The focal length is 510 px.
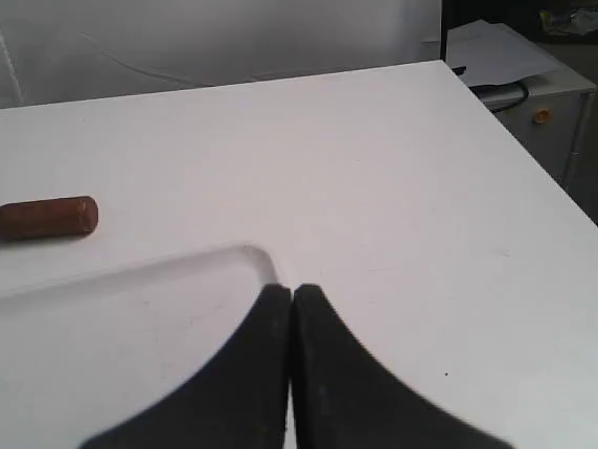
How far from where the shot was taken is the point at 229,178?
1.665ft

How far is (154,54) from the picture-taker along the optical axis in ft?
2.448

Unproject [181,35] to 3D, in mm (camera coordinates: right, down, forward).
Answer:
(-171, -275, 738)

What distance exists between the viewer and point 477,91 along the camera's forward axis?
102.2cm

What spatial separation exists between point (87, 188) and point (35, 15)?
0.344 meters

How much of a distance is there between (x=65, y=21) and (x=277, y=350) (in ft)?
2.479

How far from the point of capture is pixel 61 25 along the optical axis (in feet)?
2.304

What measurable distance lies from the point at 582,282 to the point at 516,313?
0.198 feet

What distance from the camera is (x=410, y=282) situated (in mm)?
379

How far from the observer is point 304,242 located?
0.421 m

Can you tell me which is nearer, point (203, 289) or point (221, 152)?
point (203, 289)

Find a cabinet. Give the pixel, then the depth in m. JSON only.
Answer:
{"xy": [547, 90], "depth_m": 1.056}

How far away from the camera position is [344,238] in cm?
42.3

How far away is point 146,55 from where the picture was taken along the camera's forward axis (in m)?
0.745

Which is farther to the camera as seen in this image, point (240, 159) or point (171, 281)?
point (240, 159)

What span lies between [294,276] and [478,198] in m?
0.184

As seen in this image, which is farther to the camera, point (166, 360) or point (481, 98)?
point (481, 98)

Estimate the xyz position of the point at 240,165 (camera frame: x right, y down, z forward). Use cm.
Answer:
(-6.0, -6.0, 52.7)
